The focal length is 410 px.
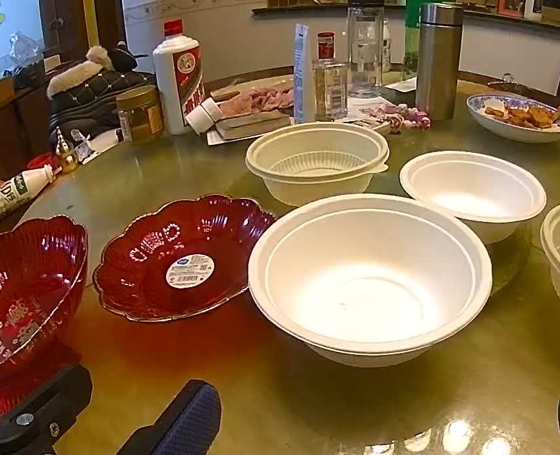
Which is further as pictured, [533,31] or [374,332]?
[533,31]

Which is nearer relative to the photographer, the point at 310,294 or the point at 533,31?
the point at 310,294

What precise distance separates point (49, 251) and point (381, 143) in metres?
0.360

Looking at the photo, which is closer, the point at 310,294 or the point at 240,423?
the point at 240,423

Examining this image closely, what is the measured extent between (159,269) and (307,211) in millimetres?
148

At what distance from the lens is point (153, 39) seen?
1.911 m

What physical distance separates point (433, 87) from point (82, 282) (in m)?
0.549

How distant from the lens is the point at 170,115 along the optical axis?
63.5cm

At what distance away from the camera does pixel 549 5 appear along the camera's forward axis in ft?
4.338

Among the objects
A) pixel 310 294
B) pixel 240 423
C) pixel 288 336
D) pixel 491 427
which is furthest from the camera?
pixel 288 336

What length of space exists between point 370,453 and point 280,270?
0.135m

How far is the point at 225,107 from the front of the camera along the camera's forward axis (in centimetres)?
65.0

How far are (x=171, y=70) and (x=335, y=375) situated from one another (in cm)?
51.8

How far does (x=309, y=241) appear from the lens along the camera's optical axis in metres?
0.299

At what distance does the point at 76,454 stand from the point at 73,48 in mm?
1769

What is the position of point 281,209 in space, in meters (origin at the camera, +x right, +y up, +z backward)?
(0.002, 0.019, -0.432)

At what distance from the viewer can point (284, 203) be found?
439 mm

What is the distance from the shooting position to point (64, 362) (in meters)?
0.287

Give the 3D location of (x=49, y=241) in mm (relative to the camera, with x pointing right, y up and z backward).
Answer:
(-237, -7, -364)

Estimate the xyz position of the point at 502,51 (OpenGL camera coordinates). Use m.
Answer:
(0.874, 0.774, -1.400)

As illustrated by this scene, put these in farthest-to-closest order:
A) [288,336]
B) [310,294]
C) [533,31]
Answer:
[533,31] → [288,336] → [310,294]

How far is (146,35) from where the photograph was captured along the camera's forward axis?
6.271ft

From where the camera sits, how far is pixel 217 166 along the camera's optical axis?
1.888ft
